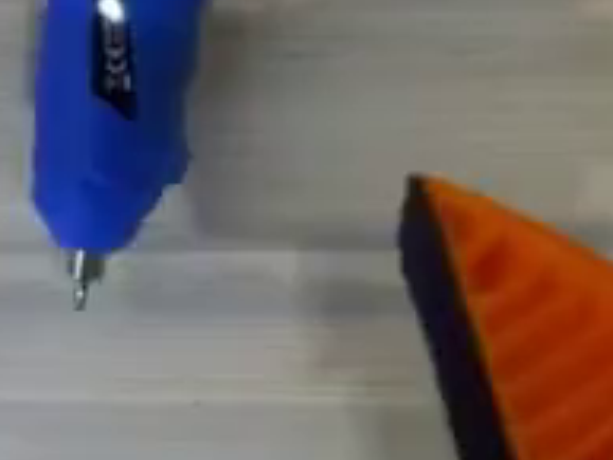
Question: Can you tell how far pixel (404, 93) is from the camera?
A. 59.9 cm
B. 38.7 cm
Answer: B

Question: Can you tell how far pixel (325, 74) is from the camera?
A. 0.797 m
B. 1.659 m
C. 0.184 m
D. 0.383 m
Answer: D

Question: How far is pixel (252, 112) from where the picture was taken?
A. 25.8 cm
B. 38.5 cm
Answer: B

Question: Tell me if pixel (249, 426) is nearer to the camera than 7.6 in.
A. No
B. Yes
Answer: A

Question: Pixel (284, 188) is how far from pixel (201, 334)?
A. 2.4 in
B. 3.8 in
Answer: A

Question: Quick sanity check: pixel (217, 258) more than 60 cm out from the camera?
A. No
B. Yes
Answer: A

